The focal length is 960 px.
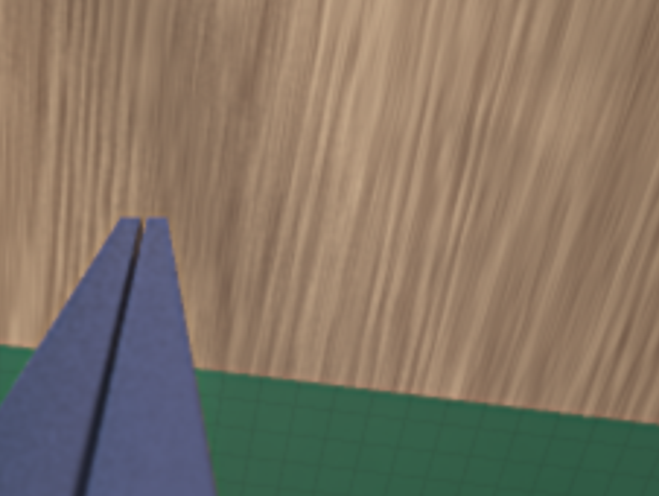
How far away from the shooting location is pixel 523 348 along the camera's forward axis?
1.710 feet

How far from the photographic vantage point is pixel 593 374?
53.2 cm

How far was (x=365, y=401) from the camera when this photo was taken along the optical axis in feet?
4.90

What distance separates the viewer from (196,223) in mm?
472

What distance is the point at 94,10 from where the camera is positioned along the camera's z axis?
1.353ft

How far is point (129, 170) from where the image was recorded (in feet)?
1.49

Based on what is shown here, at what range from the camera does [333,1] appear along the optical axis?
41.7 centimetres
